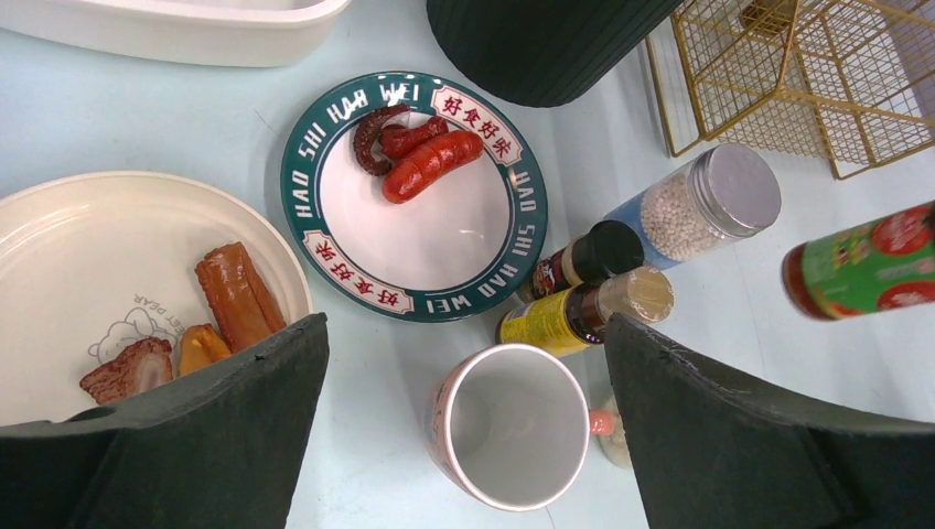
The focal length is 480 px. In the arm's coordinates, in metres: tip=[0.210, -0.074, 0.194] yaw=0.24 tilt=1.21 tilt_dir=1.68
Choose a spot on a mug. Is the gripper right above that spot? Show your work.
Mug: pixel (507, 423)
Where the gripper would land: (378, 376)
Offset right in the image: about 0.080 m
Offset up in the image: about -0.031 m
Image right, in the arm's axes = (cos(yaw), sin(yaw)) = (cos(0.24), sin(0.24)) = (0.971, 0.238)
Image up, in the arm's axes = (-sin(yaw), cos(yaw)) = (-0.238, 0.971)
Move = offset right * image right + offset up * image up = 0.080 * (0.971, 0.238) + (-0.031) * (-0.238, 0.971) = (0.085, -0.011) m
New position = tip + move = (0.210, -0.074) + (0.085, -0.011) = (0.295, -0.085) m
Length of the move = sqrt(0.085^2 + (-0.011)^2) = 0.086 m
Lined up (within 0.02 m)? 0.086 >= 0.02, so no
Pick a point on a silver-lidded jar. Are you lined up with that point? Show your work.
Silver-lidded jar: pixel (712, 204)
Where the gripper would land: (378, 376)
Offset right in the image: about 0.167 m
Offset up in the image: about 0.088 m
Image right, in the arm's axes = (cos(yaw), sin(yaw)) = (cos(0.24), sin(0.24)) = (0.971, 0.238)
Image up, in the arm's axes = (-sin(yaw), cos(yaw)) = (-0.238, 0.971)
Move = offset right * image right + offset up * image up = 0.167 * (0.971, 0.238) + 0.088 * (-0.238, 0.971) = (0.141, 0.125) m
New position = tip + move = (0.210, -0.074) + (0.141, 0.125) = (0.351, 0.051) m
Length of the move = sqrt(0.141^2 + 0.125^2) = 0.188 m
Lined up (within 0.02 m)? 0.188 >= 0.02, so no
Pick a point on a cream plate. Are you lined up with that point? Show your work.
Cream plate: pixel (108, 234)
Where the gripper would land: (378, 376)
Offset right in the image: about -0.169 m
Offset up in the image: about 0.079 m
Image right, in the arm's axes = (cos(yaw), sin(yaw)) = (cos(0.24), sin(0.24)) = (0.971, 0.238)
Image up, in the arm's axes = (-sin(yaw), cos(yaw)) = (-0.238, 0.971)
Move = offset right * image right + offset up * image up = -0.169 * (0.971, 0.238) + 0.079 * (-0.238, 0.971) = (-0.183, 0.036) m
New position = tip + move = (0.210, -0.074) + (-0.183, 0.036) = (0.027, -0.038) m
Length of the move = sqrt((-0.183)^2 + 0.036^2) = 0.187 m
Lined up (within 0.02 m)? 0.187 >= 0.02, so no
